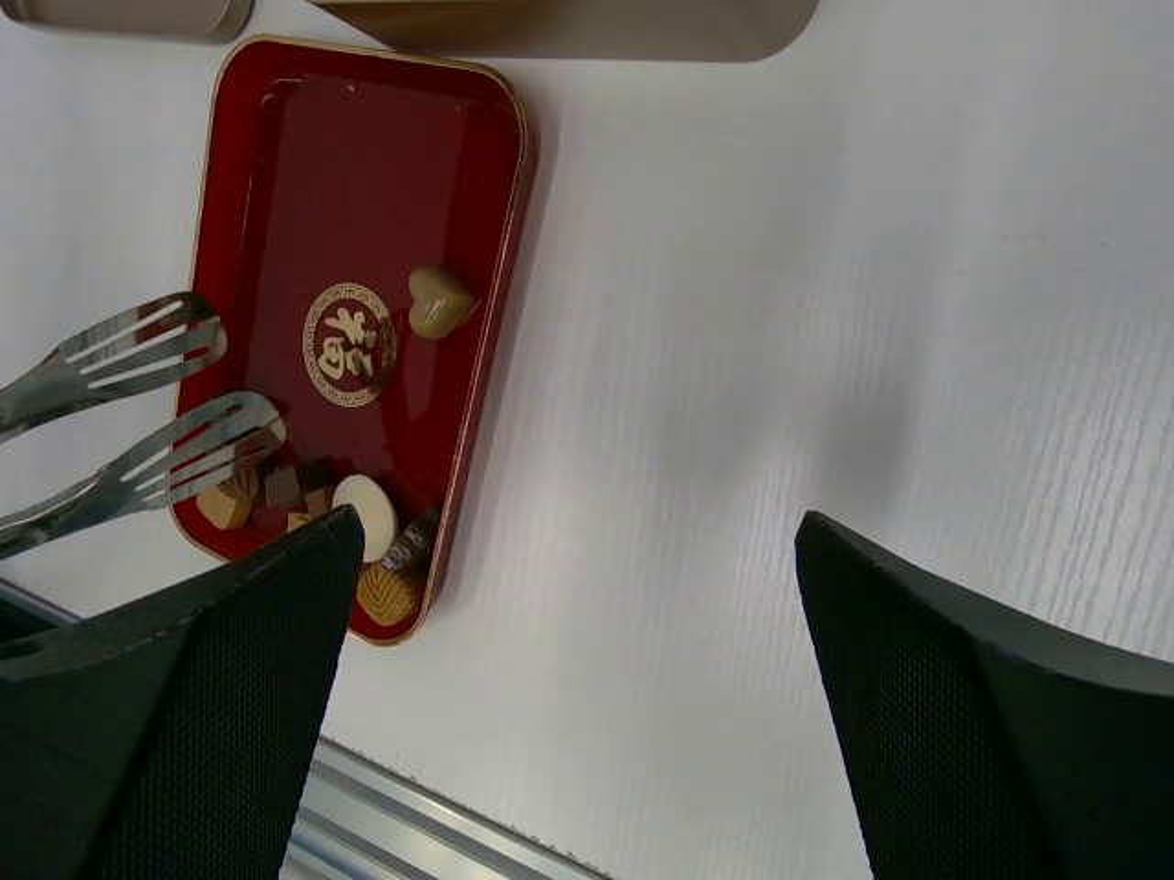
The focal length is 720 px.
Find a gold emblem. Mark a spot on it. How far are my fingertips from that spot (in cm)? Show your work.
Where the fingertips would meet: at (576, 526), depth ≈ 14.9 cm
Gold emblem: at (349, 334), depth ≈ 32.3 cm
Forward = object depth - fingertip depth = 32.3 - 14.9 = 17.4 cm
Right of the fingertips ≈ -10.6 cm
Down from the fingertips ≈ -6.5 cm
Distance = sqrt(forward^2 + right^2 + down^2) = sqrt(17.4^2 + (-10.6)^2 + (-6.5)^2) = 21.4 cm
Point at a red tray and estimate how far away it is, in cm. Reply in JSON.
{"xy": [360, 169], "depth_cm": 31.2}
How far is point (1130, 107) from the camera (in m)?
0.20
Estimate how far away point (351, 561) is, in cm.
14.3
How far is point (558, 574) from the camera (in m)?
0.29
